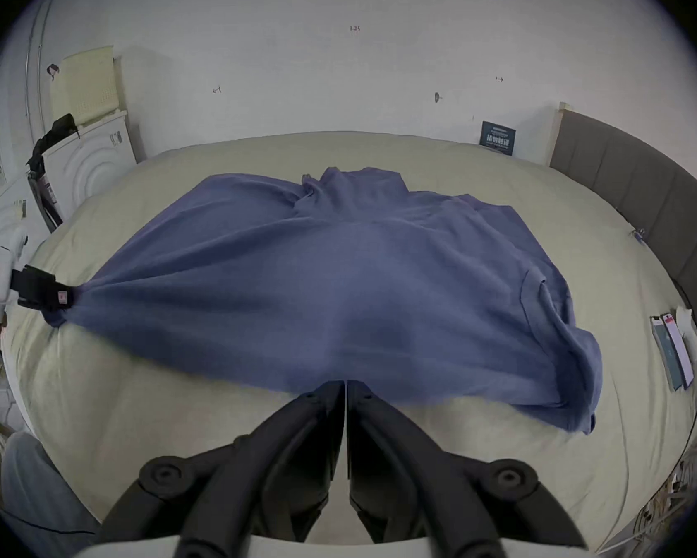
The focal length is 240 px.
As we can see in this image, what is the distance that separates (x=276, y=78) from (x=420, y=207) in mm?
956

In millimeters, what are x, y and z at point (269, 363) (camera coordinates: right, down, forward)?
(-62, 66, 171)

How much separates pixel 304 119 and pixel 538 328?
1.076m

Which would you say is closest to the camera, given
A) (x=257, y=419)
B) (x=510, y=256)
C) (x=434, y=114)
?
(x=257, y=419)

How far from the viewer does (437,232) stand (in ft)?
0.837

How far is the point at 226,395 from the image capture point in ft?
0.524

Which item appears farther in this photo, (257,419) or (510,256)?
(510,256)

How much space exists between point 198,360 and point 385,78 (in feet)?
3.500

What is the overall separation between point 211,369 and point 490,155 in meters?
0.925

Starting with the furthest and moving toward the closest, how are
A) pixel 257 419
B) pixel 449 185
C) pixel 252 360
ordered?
pixel 449 185 → pixel 252 360 → pixel 257 419

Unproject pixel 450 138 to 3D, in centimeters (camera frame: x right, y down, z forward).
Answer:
(44.8, -61.4, 85.3)

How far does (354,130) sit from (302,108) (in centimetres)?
24.6

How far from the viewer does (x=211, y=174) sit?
0.457 meters

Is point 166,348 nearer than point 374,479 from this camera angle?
No

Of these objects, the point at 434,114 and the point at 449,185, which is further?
the point at 434,114

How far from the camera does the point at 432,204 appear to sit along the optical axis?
1.005ft

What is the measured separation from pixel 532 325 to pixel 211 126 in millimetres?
1356

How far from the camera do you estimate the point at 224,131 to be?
899 millimetres

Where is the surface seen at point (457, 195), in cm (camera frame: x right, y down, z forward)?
(18.6, -14.2, 35.8)

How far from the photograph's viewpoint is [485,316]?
0.644 feet

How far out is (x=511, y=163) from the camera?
0.605 m

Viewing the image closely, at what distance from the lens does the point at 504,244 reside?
0.794 ft

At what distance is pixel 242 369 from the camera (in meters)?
0.169
